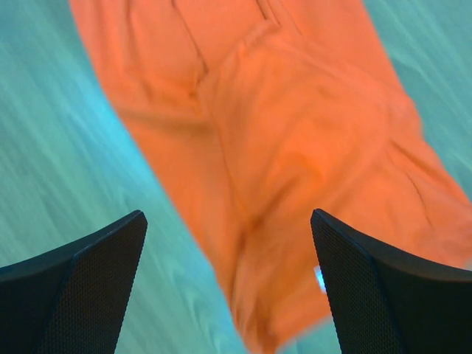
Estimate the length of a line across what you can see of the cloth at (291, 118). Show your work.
Real size ≈ 23.2 cm
Edge pixels: (164, 187), (391, 65)
Apparent size = √((391 - 164)² + (187 - 65)²) = 258 px
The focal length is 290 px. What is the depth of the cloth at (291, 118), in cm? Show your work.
Depth = focal length · real size / apparent size = 290 · 23.2 / 258 = 26.1 cm
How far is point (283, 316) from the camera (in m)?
0.282
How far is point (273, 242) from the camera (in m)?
0.275
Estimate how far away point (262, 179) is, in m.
0.261
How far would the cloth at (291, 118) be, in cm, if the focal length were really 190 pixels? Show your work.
Depth = focal length · real size / apparent size = 190 · 23.2 / 258 = 17.1 cm
